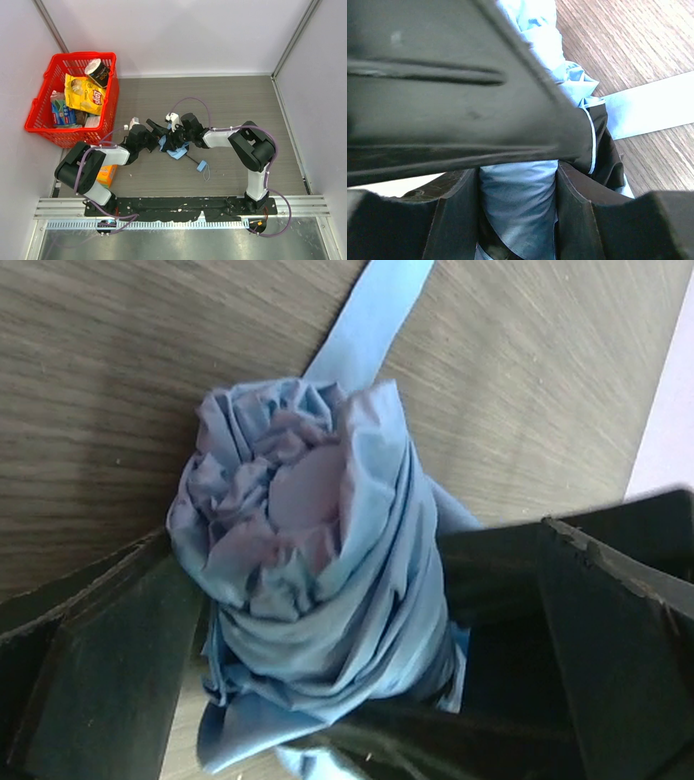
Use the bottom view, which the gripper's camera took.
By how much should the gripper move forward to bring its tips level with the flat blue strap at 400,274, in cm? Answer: 9.9 centimetres.
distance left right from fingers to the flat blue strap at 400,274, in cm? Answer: 0.9 centimetres right.
